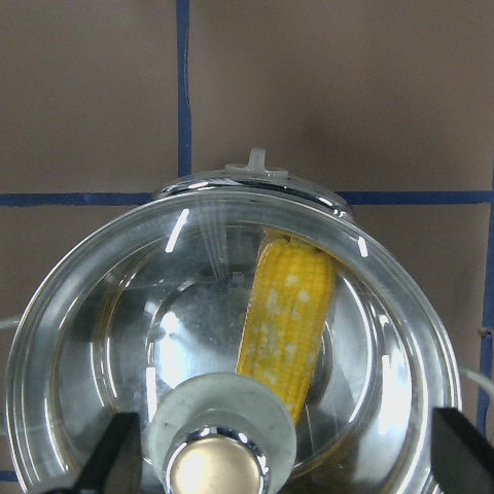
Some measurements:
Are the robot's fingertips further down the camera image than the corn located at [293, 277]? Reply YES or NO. YES
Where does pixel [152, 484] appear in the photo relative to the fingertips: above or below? below
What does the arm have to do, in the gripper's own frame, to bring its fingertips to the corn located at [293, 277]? 1.5 cm right; 2.9 cm up; 13.0 cm forward
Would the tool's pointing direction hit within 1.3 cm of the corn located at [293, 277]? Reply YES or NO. NO
